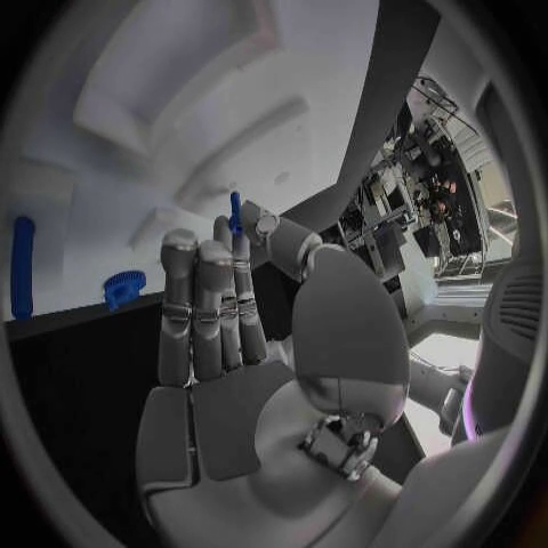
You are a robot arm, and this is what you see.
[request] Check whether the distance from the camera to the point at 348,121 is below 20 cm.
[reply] Yes.
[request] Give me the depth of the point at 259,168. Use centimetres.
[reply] 11.5 cm or so.
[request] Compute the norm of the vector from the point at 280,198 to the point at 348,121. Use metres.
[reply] ~0.108 m
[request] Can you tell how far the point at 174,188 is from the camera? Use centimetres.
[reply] It's 9.4 cm away.
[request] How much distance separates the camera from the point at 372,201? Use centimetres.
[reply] Roughly 101.3 cm from the viewpoint.
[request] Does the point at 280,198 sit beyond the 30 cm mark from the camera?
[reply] No.
